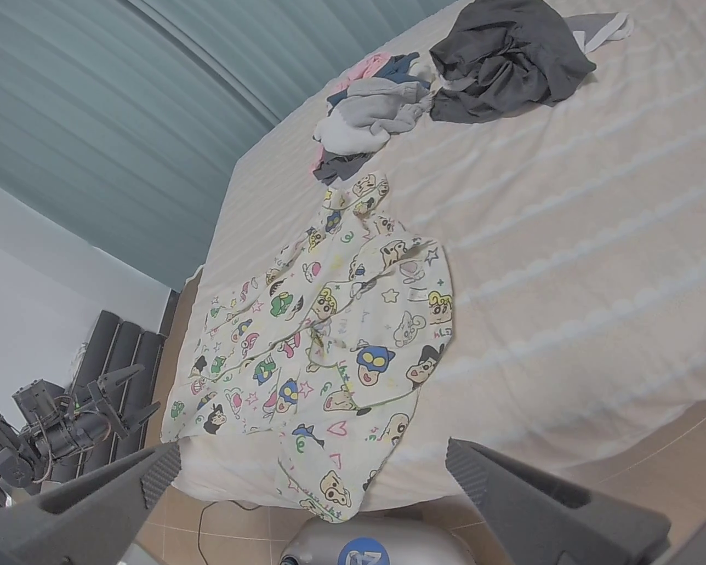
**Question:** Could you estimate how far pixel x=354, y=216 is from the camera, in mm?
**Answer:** Roughly 447mm.

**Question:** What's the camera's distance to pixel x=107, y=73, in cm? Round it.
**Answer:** Pixel x=107, y=73 sits about 97cm away.

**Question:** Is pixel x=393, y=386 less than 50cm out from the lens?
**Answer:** yes

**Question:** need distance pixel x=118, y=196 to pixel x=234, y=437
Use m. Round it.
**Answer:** Approximately 1.98m.

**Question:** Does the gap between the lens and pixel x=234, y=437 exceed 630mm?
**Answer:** no

